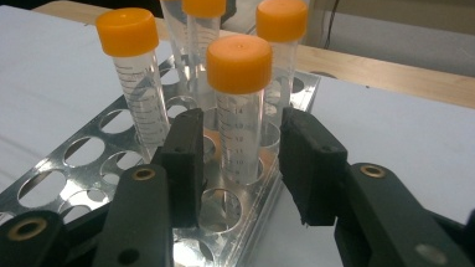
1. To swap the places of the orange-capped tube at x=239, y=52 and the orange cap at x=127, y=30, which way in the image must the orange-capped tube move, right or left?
left
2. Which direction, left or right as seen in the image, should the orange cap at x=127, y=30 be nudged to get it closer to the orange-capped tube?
right
